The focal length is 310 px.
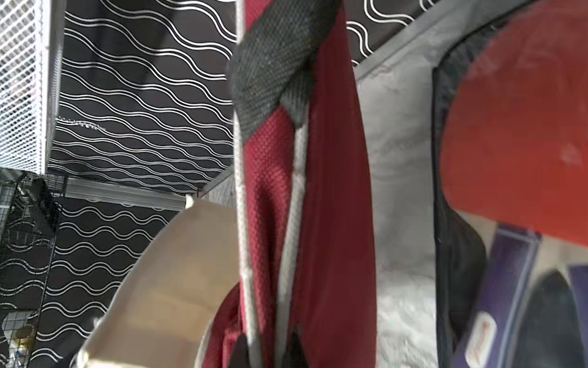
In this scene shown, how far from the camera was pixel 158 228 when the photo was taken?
2.722 ft

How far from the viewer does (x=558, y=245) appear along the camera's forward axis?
0.196 metres

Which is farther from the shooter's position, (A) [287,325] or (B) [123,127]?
(B) [123,127]

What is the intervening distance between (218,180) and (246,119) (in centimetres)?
67.9

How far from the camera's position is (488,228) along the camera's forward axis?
0.226m

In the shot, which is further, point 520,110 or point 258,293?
point 520,110

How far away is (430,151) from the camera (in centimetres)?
29.8

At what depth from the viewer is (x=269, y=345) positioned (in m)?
0.073

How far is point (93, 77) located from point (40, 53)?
0.877ft

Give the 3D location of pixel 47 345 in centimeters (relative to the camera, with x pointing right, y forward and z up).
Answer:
(-51.4, 62.8, -31.2)

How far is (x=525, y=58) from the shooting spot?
0.745 ft

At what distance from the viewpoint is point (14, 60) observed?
21.4 centimetres

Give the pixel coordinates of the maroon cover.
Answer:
(326, 193)

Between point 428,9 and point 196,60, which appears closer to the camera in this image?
point 428,9

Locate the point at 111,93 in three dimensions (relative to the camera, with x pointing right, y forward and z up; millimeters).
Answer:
(-286, 470, 132)

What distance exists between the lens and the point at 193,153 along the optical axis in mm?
640

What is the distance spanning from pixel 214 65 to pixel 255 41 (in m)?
0.384

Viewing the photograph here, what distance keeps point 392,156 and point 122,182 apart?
67.8 centimetres
